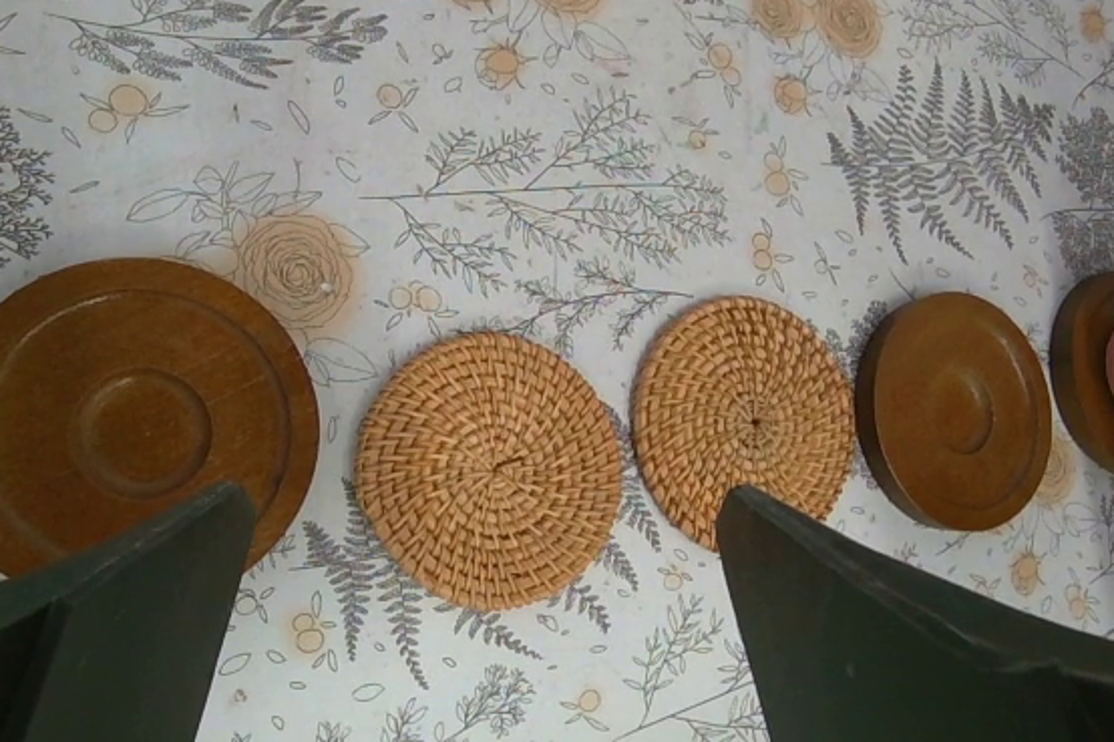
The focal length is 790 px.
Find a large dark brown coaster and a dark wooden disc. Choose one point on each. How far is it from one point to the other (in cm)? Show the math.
Large dark brown coaster: pixel (1102, 302), depth ≈ 38.9 cm
Dark wooden disc: pixel (127, 383), depth ≈ 24.3 cm
Difference across the image ≈ 42.1 cm
Depth difference = 38.9 - 24.3 = 14.6 cm
Straight-line distance = sqrt(difference across the image^2 + depth difference^2) = sqrt(42.1^2 + 14.6^2) = 44.6 cm
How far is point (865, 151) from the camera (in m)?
0.361
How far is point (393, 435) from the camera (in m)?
0.269
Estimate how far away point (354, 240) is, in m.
0.278
